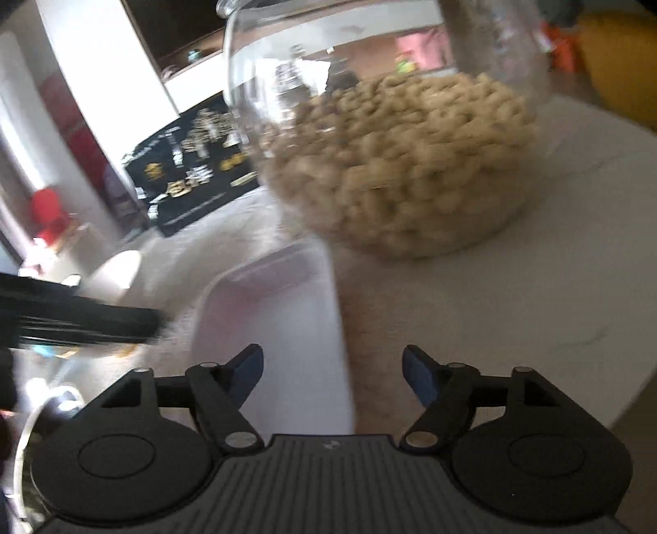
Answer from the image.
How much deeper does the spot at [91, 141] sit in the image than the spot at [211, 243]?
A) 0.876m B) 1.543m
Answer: A
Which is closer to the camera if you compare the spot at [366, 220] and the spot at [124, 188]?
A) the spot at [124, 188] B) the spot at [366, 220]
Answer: B
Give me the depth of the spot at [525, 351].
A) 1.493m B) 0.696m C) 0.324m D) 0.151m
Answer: D
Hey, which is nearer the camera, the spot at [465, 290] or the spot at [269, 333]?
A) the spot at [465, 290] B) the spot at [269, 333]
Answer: A
